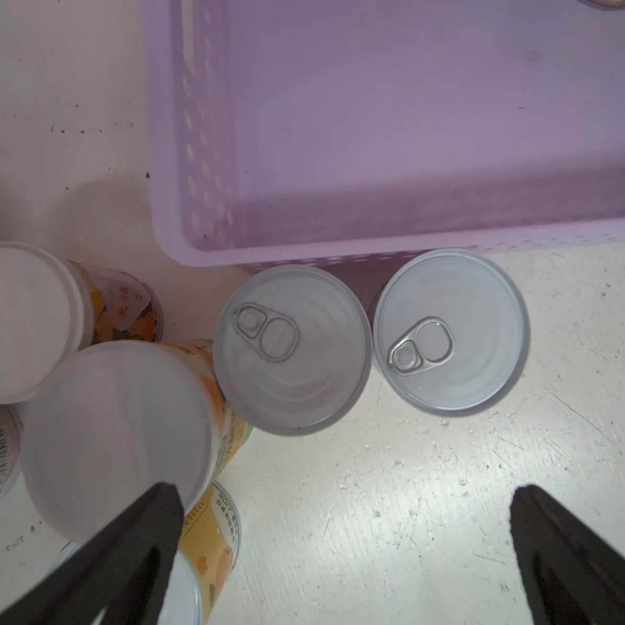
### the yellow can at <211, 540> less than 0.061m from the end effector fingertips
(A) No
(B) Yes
A

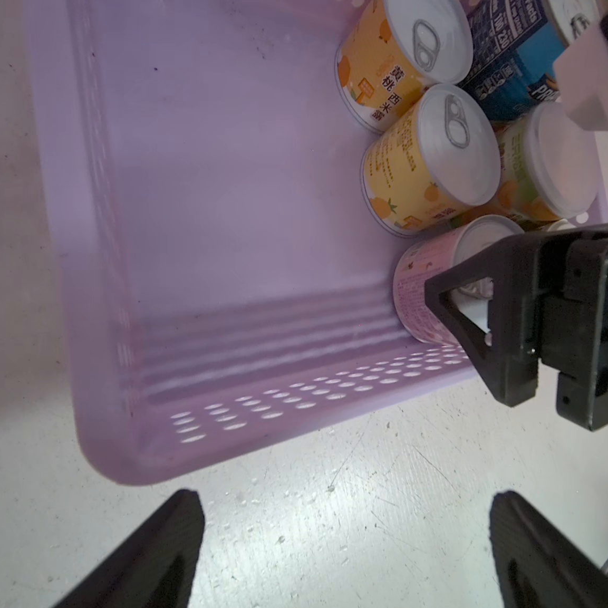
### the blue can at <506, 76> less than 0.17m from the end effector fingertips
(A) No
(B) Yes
A

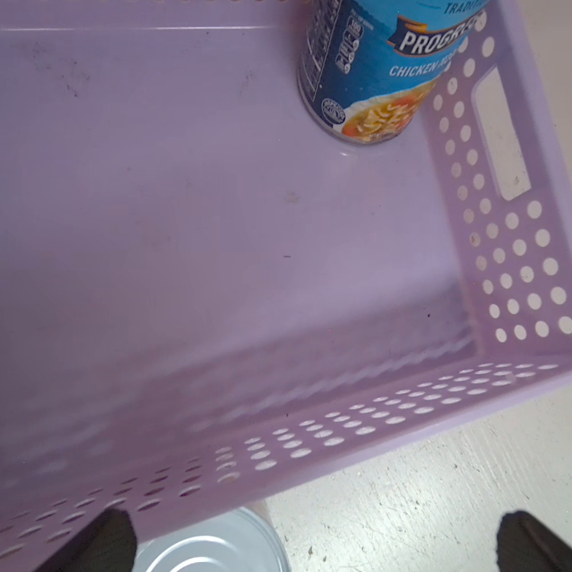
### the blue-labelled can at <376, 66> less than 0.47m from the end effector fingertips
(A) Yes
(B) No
A

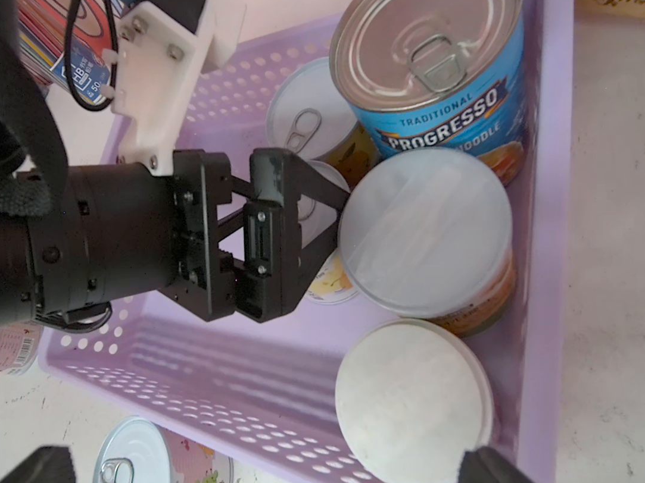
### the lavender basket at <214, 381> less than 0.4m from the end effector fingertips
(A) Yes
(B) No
A

